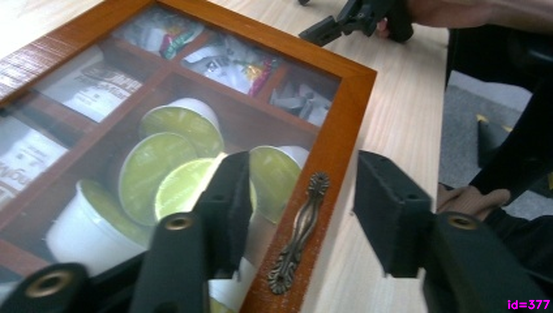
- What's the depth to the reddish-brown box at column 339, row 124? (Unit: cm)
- 17.7 cm
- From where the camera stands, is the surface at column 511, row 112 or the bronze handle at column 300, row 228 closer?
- the bronze handle at column 300, row 228
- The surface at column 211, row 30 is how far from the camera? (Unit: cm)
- 22.1 cm
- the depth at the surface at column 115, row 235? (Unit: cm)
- 11.8 cm
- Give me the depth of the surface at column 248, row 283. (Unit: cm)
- 9.5 cm
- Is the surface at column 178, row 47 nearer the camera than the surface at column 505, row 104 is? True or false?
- true
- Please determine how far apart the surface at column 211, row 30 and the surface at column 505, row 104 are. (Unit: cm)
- 186.6 cm
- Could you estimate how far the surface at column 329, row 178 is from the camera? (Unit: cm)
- 15.0 cm
